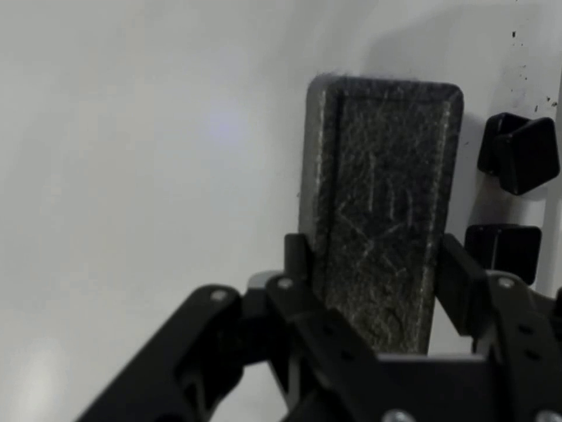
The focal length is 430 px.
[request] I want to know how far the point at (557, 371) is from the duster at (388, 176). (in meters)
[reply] 0.085 m
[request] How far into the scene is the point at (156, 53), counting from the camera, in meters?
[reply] 0.169 m
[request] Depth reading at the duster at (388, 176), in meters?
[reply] 0.154 m
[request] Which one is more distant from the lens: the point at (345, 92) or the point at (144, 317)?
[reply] The point at (144, 317)
